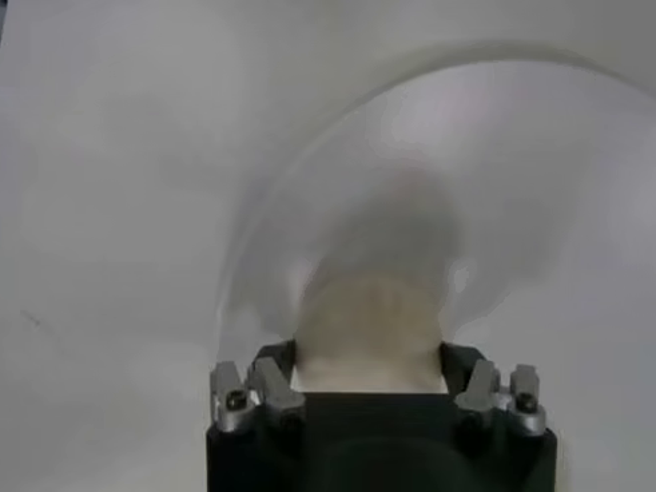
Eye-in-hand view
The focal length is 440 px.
* **depth to the point at (303,92):** 24.7 cm.
* **camera depth of the point at (122,183):** 24.5 cm.
* **real distance the point at (525,189) to the point at (285,47):** 15.7 cm.
* **depth to the point at (110,35):** 24.5 cm.
* **lens-to-point at (80,116) distance:** 24.5 cm.
